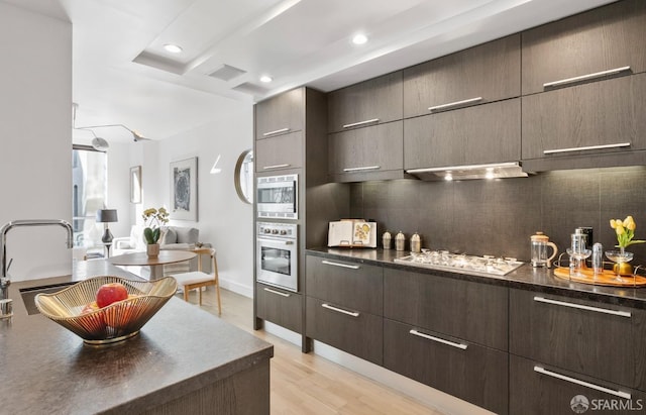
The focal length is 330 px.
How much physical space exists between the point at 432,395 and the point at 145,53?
3181 mm

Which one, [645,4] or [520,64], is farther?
[520,64]

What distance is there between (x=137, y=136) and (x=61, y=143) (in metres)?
2.08

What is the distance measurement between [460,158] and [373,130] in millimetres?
749

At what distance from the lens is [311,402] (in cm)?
219

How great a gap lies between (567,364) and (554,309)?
256mm

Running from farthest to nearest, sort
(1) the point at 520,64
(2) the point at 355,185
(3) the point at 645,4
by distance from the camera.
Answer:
(2) the point at 355,185 → (1) the point at 520,64 → (3) the point at 645,4

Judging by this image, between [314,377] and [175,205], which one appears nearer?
[314,377]

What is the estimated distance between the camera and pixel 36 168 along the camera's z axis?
1.85 metres

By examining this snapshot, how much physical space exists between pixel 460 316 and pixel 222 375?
1.55m

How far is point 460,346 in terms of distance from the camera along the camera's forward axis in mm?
1923

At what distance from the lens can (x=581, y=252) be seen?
1.78 metres

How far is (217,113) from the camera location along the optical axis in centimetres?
477

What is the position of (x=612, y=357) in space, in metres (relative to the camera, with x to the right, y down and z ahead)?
(1.29, 0.67, 1.47)

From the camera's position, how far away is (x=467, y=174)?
7.82 feet

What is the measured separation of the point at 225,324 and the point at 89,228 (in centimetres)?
764

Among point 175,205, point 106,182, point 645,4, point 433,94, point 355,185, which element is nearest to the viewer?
point 645,4

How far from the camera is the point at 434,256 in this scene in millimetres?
2379

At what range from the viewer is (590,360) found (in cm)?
152

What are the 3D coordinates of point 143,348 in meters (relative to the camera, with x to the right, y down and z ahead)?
(-0.50, 0.40, 0.92)

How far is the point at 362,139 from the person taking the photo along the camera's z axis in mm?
2738

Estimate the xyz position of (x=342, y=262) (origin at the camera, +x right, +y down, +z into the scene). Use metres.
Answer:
(0.15, 0.42, 2.57)

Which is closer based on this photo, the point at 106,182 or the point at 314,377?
the point at 314,377
